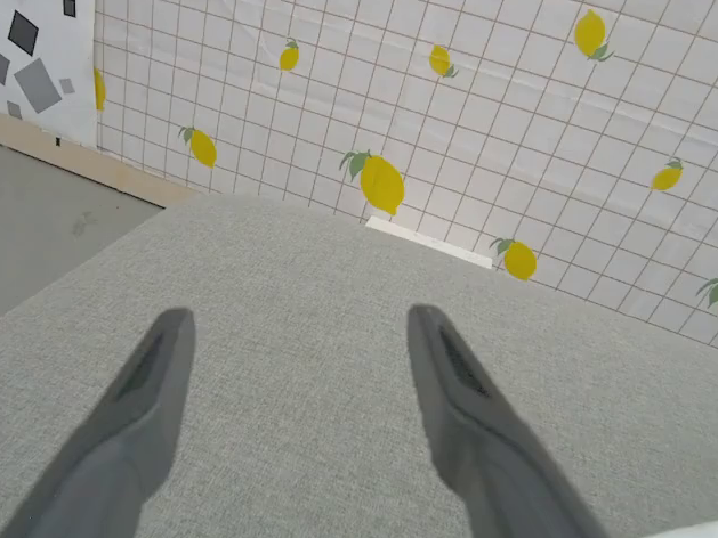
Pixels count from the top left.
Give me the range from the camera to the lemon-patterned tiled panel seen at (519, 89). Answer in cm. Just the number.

86.6

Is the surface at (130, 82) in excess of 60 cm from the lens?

yes

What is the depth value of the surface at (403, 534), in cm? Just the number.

22.3

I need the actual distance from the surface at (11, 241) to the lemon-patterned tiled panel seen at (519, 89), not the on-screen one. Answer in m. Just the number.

0.879

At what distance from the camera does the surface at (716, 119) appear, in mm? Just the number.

826

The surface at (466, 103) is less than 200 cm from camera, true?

yes

